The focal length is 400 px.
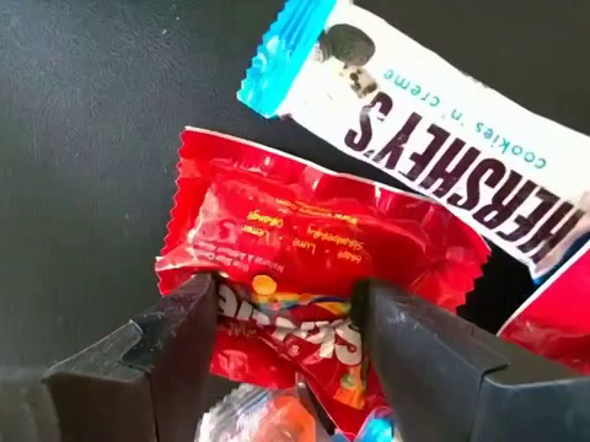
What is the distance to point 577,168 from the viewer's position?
8.2 cm

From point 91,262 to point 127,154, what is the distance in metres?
0.03

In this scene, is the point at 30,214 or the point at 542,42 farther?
the point at 30,214

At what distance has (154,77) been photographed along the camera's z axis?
94 mm

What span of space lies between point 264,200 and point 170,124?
0.101 feet

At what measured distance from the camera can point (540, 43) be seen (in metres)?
0.08

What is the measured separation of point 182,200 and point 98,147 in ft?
0.09

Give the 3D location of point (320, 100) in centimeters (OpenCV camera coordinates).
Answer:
(0.5, -2.5, 8.4)

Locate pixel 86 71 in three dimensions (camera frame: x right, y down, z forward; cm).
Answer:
(-5.2, -3.8, 9.5)

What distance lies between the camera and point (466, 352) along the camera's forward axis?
0.07 metres

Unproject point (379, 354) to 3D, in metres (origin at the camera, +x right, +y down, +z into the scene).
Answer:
(0.019, 0.031, 0.095)

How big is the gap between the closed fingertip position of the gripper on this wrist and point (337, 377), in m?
0.02

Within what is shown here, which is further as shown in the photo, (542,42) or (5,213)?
(5,213)

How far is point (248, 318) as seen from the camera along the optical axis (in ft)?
0.32

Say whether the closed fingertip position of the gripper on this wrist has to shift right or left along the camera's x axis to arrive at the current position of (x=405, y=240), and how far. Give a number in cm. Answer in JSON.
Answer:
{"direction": "right", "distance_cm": 2.4}

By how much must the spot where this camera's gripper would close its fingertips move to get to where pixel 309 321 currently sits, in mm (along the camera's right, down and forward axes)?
(3, 5, -12)

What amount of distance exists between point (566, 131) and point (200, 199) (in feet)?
0.25

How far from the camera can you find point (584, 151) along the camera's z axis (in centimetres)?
8.1

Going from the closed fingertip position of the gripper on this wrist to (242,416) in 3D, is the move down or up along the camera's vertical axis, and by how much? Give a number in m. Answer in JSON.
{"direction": "down", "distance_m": 0.030}

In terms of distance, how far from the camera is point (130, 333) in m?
0.07

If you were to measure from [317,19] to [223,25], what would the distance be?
0.076ft

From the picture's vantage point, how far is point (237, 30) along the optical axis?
0.09m

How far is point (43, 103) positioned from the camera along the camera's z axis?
0.10 meters

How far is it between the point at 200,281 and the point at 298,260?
23 mm
